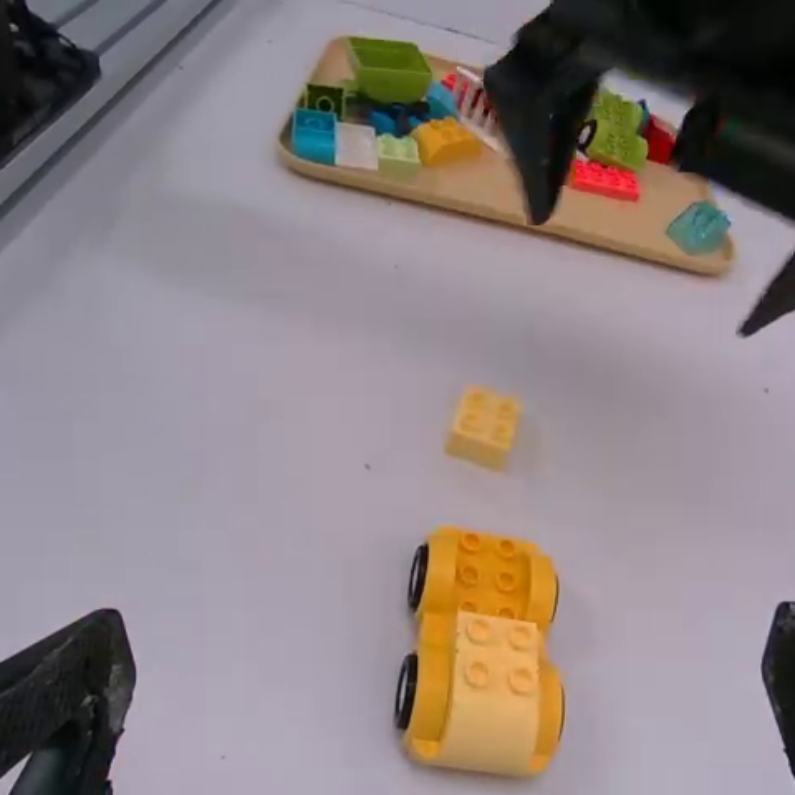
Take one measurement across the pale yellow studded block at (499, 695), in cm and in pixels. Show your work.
Actual size ≈ 3.1 cm
Endpoints: (451, 688), (538, 701)
Apparent size = √((538 − 451)² + (701 − 688)²) = 88 px
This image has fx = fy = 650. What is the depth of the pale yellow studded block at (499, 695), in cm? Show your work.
Distance = focal length × actual size ÷ apparent size = 650 × 3.1 ÷ 88 = 22.9 cm
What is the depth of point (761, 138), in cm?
17.3
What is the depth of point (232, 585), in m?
0.27
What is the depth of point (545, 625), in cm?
26.5
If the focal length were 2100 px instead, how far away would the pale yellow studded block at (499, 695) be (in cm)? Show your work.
Distance = focal length × actual size ÷ apparent size = 2100 × 3.1 ÷ 88 = 74.0 cm
